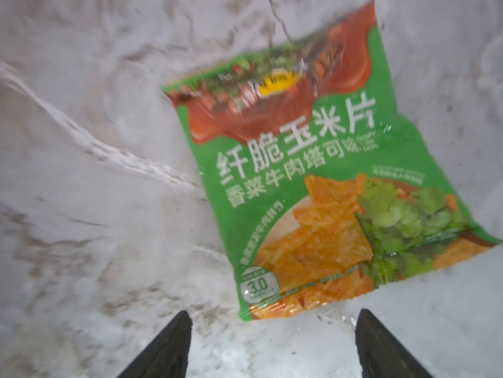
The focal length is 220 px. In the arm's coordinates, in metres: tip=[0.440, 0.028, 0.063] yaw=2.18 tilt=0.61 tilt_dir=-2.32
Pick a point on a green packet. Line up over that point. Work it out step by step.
Green packet: at (343, 214)
Spot straight below the gripper: (276, 307)
Gap right in the image ≈ 0.033 m
Gap up in the image ≈ 0.043 m
Image right, in the arm's axes = (cos(yaw), sin(yaw)) = (cos(2.18), sin(2.18)) = (-0.572, 0.820)
Image up, in the arm's axes = (-sin(yaw), cos(yaw)) = (-0.820, -0.572)
Move = gap right × image right + gap up × image up = 0.033 × (-0.572, 0.820) + 0.043 × (-0.820, -0.572) = (-0.054, 0.002) m
New position = tip + move = (0.440, 0.028) + (-0.054, 0.002) = (0.386, 0.030) m
Length of the move = √((-0.054)² + 0.002²) = 0.054 m
Already lined up (within 0.02 m)? 0.054 ≥ 0.02, so no
